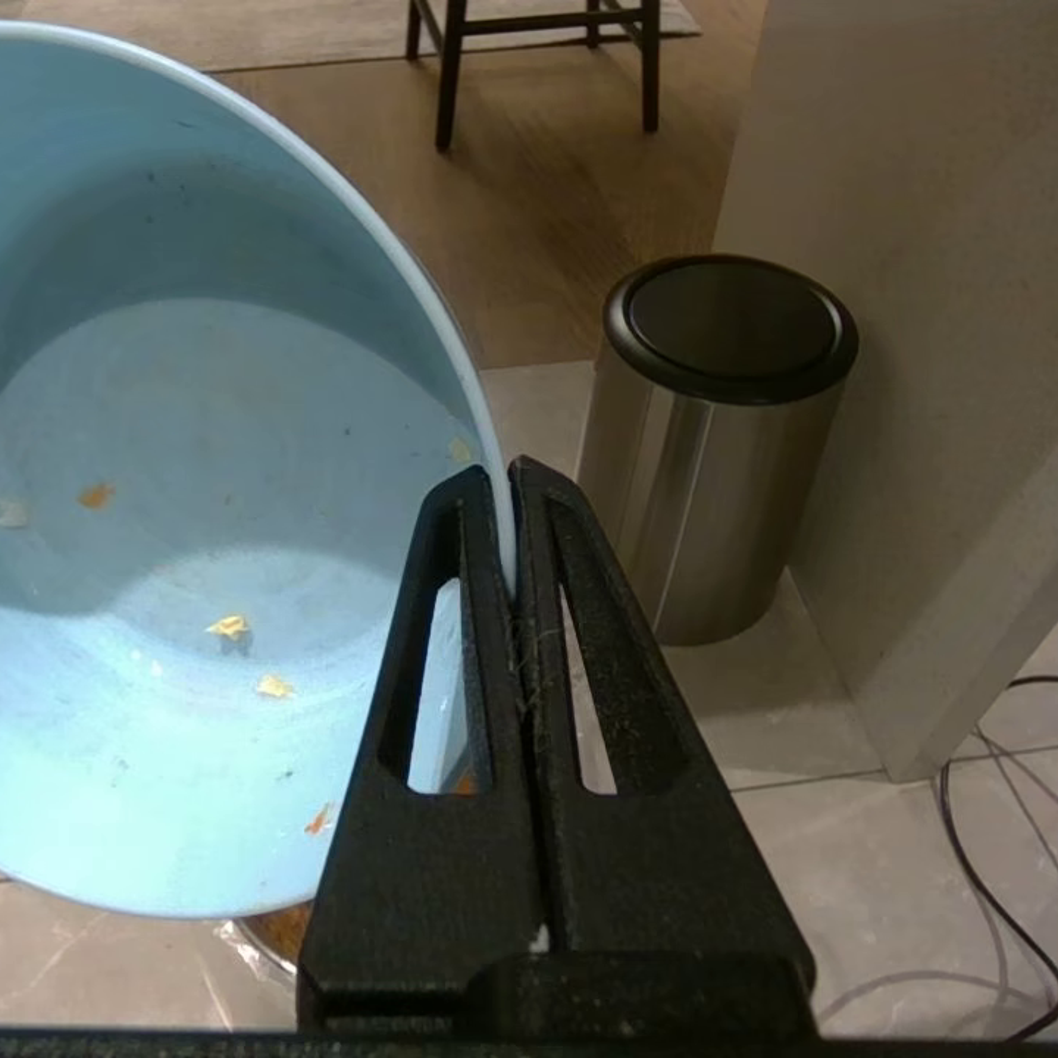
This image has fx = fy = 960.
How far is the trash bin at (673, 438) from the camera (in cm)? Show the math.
Physical span ~ 19.4 cm
Opposite edges: (589, 410), (809, 484)
Span in the image = sqrt((809 - 589)**2 + (484 - 410)**2) = 232 px
Depth = focal length * physical span / span in the image = 960 * 19.4 / 232 = 80.3 cm
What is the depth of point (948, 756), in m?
0.798
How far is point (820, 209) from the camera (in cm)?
84.6
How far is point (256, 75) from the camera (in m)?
1.880
